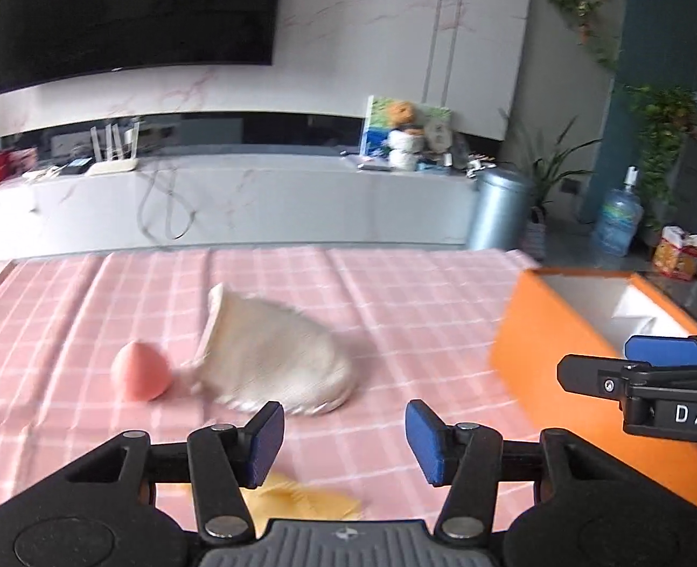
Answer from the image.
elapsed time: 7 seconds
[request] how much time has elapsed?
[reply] 7 seconds
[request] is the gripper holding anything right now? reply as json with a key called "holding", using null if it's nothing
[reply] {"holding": null}
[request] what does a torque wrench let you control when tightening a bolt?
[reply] it lets you control how much twisting force goes into the bolt.
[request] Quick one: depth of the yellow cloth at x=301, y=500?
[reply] approximately 25.2 cm
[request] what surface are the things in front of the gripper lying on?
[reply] a pink checked cloth
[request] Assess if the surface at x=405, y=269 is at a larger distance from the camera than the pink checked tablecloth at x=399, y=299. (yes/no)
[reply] yes
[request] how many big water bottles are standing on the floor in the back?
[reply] there's one big water bottle.
